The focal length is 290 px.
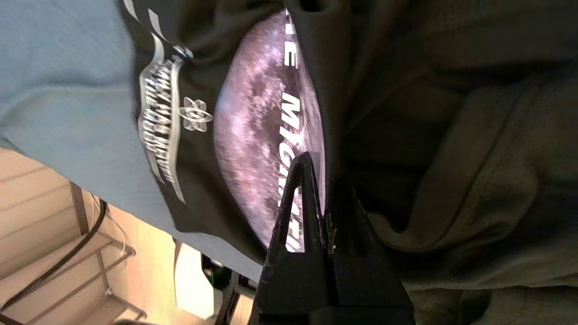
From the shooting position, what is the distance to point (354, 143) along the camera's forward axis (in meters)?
0.160

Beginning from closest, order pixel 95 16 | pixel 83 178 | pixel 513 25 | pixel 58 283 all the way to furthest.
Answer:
pixel 513 25 < pixel 95 16 < pixel 83 178 < pixel 58 283

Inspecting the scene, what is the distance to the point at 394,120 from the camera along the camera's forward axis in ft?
0.502

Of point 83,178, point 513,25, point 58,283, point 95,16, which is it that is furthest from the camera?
point 58,283

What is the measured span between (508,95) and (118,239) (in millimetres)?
1678

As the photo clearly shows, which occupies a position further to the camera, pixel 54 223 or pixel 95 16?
pixel 54 223

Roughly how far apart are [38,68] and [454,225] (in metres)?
0.387

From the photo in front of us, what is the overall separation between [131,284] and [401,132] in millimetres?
1773

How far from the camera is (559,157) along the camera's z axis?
13.0 cm

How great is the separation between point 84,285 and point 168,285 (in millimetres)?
447

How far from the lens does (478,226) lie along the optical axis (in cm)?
14.7

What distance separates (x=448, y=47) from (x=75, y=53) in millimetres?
297

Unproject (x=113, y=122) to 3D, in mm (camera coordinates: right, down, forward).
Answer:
(-167, -40, 274)

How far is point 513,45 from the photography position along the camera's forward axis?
124mm

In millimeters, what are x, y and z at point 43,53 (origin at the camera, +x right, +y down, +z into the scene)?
(-239, -107, 279)

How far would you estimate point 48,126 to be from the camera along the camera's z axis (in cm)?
32.5

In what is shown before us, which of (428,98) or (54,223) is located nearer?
(428,98)

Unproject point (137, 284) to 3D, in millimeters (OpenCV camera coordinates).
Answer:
(-797, 627, 1510)

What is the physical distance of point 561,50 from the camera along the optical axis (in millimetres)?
119

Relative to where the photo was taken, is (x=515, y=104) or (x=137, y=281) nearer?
(x=515, y=104)

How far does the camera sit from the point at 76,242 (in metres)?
1.488

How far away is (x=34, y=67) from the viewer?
292 mm

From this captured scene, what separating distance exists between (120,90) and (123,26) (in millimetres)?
53
